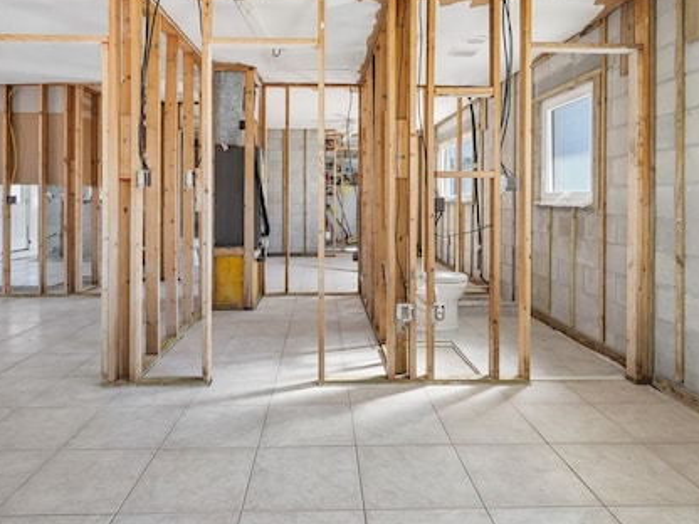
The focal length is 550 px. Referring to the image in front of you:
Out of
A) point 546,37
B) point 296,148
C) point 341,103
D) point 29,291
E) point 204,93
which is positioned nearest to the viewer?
point 204,93

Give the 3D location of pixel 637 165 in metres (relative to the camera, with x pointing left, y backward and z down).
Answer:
(-1.78, -3.40, -0.61)

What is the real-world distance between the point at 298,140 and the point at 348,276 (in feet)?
13.1

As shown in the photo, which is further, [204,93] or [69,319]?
[69,319]

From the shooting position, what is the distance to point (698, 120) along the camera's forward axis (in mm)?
2987

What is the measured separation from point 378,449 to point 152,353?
2126 millimetres

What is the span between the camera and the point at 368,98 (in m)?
5.11

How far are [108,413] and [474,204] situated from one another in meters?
4.85

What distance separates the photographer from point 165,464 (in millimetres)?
2405

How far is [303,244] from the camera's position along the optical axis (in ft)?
36.7

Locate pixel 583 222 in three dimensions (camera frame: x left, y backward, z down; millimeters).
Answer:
(-1857, -4374, -322)

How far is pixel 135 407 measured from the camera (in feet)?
10.0

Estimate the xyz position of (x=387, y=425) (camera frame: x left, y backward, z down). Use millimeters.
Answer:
(-189, -2835, 821)

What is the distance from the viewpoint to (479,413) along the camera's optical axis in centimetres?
300

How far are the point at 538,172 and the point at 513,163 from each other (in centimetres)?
56

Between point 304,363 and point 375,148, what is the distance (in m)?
1.76

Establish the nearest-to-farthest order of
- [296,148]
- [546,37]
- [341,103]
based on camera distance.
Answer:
[546,37] < [341,103] < [296,148]

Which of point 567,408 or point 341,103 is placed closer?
point 567,408

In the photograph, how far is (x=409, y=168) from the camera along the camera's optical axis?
3.42 metres

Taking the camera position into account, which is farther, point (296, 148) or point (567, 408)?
point (296, 148)

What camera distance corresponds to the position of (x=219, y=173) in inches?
222

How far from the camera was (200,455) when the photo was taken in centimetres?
248

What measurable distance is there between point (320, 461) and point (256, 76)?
450 cm
